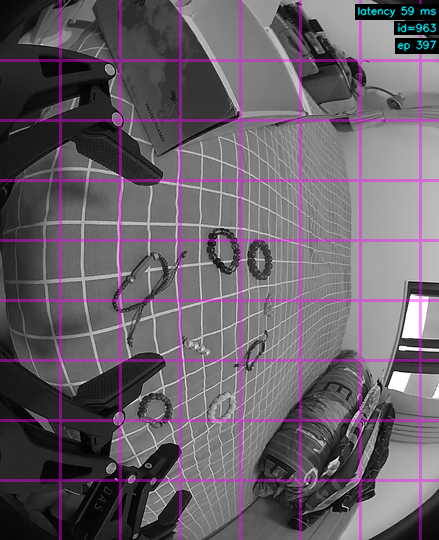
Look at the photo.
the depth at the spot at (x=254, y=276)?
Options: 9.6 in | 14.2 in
14.2 in
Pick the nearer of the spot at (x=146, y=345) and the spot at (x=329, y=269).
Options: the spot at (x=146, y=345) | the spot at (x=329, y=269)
the spot at (x=146, y=345)
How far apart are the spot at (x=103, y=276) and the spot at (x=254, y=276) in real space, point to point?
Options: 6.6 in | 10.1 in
10.1 in
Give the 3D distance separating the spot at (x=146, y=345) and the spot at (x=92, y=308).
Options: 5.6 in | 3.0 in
3.0 in
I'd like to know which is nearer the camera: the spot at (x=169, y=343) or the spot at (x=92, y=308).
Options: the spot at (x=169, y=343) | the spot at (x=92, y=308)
the spot at (x=92, y=308)
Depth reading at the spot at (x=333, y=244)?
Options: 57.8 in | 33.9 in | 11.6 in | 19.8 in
33.9 in
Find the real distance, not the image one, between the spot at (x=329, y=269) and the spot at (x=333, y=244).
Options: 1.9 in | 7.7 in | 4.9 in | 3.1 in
4.9 in
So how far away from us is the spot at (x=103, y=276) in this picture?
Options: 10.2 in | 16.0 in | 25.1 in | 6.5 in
6.5 in
